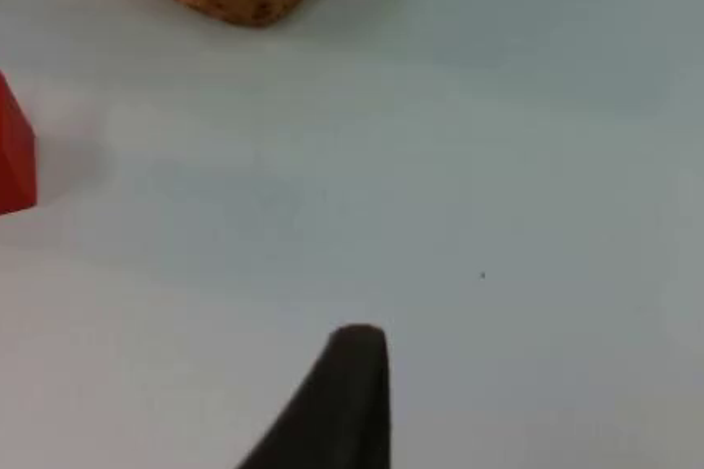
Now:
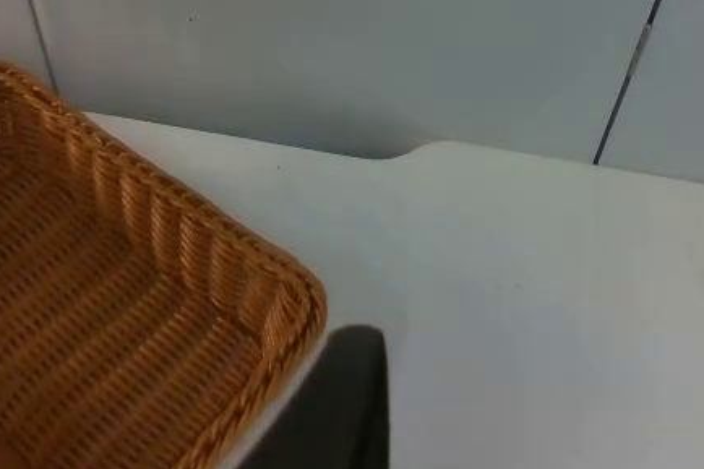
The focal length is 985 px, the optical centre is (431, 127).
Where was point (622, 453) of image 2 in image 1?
out of view
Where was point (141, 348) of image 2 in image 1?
out of view
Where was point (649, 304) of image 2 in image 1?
out of view
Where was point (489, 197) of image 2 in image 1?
out of view
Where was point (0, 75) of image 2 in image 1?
out of view
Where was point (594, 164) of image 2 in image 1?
out of view
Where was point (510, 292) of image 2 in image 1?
out of view
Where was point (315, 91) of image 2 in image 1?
out of view
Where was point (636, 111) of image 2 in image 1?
out of view
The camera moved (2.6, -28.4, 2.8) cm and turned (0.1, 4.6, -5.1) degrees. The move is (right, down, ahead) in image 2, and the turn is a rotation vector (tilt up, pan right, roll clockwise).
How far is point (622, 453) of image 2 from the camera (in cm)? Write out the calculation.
Same point in image 1: out of view, so can't triangulate
Depth by eye ≈ 58.4 cm
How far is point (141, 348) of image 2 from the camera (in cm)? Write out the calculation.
Same point in image 1: out of view, so can't triangulate
Depth by eye ≈ 58.3 cm
